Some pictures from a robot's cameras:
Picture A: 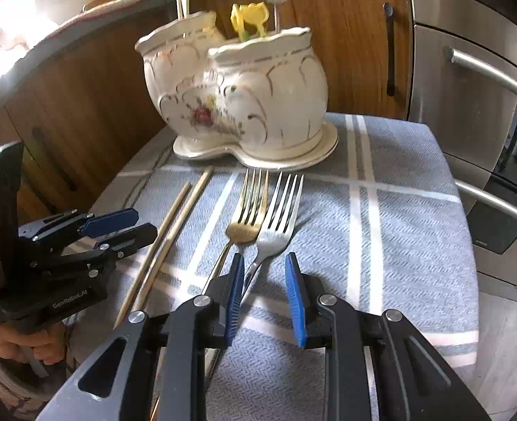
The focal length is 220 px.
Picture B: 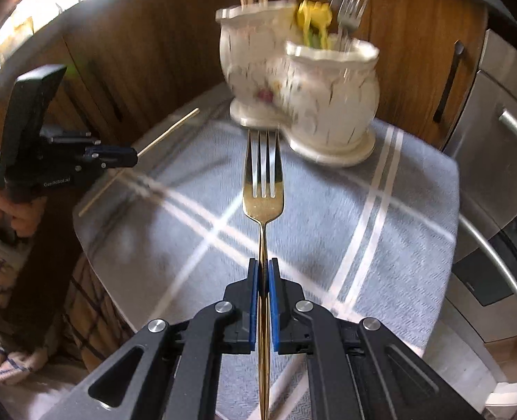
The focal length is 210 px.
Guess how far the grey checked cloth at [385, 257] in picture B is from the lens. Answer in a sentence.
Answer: Looking through the camera, the grey checked cloth at [385, 257] in picture B is about 15.2 cm away.
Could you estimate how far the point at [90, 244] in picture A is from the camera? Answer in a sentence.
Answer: The image puts the point at [90, 244] in picture A at a depth of 19.5 cm.
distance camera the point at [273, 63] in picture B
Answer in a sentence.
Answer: From the lens, the point at [273, 63] in picture B is about 15.7 cm away.
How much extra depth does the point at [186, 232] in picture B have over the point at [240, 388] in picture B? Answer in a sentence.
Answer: The front-to-back separation from the point at [240, 388] in picture B back to the point at [186, 232] in picture B is 7.7 cm.
